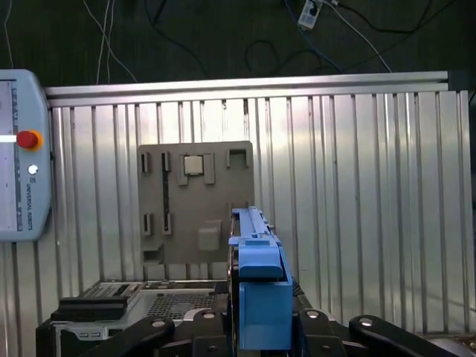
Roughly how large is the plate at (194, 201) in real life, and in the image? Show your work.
Actual span ≈ 21.7 cm
Edges: (194, 143), (199, 262)
Span in pixels = sqrt((199 - 194)^2 + (262 - 143)^2) = 119 px
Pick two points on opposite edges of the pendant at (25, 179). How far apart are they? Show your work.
Actual span ≈ 29.4 cm
Edges: (25, 70), (25, 240)
Span in pixels = 240 - 70 = 170 px
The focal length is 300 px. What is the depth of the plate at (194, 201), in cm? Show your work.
Depth = focal length * actual span / span in pixels = 300 * 21.7 / 119 = 54.7 cm
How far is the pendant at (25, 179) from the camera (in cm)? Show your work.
Depth = focal length * actual span / span in pixels = 300 * 29.4 / 170 = 51.9 cm
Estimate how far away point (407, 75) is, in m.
0.545
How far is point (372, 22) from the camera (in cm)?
139.3
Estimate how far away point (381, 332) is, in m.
0.106
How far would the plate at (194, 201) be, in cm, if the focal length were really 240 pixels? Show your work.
Depth = focal length * actual span / span in pixels = 240 * 21.7 / 119 = 43.8 cm
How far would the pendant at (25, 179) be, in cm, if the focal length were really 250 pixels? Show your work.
Depth = focal length * actual span / span in pixels = 250 * 29.4 / 170 = 43.2 cm
